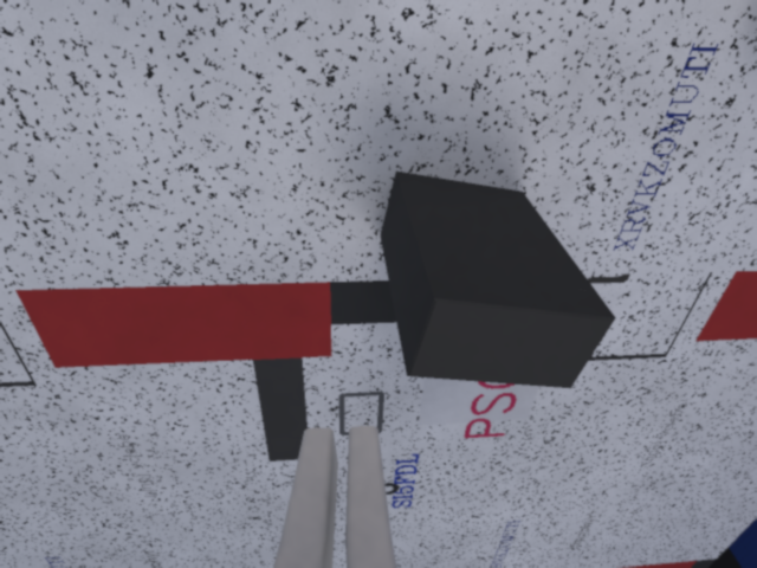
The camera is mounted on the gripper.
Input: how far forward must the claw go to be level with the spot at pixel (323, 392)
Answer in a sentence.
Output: Along the gripper's pointing direction, the spot at pixel (323, 392) lies ahead of the fingertips by 14.0 centimeters.
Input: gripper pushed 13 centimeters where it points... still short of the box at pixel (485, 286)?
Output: no
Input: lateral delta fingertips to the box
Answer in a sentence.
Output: To be in line with the box, the fingertips should slide 4.4 centimeters right.
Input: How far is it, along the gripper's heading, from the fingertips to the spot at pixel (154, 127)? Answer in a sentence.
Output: Depth-wise, along the approach, the spot at pixel (154, 127) lies in front of the fingers by 13.6 centimeters.
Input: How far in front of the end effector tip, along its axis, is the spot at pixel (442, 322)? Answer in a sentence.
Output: The along-axis distance from the fingertips to the spot at pixel (442, 322) works out to 5.0 centimeters.
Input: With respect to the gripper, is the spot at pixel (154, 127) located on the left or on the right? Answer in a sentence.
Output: Relative to the end effector, the spot at pixel (154, 127) falls on the left.
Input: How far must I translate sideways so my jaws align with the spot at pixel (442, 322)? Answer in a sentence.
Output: The TCP must translate sideways to align with the spot at pixel (442, 322), by 2.9 centimeters right.
